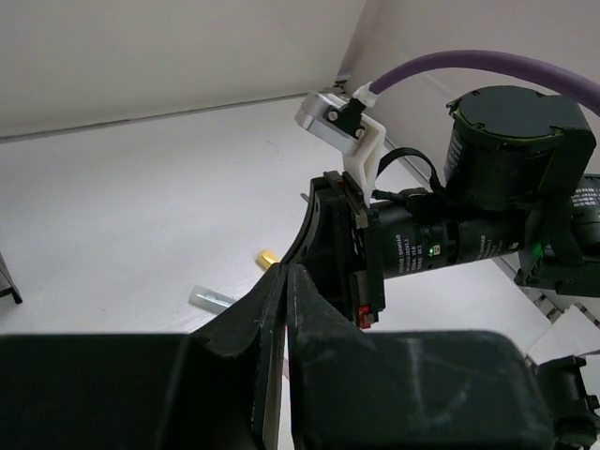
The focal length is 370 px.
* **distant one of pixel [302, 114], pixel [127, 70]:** Pixel [127, 70]
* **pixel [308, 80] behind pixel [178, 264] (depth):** 347 mm
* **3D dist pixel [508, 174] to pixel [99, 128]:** 650 mm
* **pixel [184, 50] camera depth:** 638 mm
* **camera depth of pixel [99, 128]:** 632 mm
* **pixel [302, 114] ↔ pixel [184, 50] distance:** 523 mm
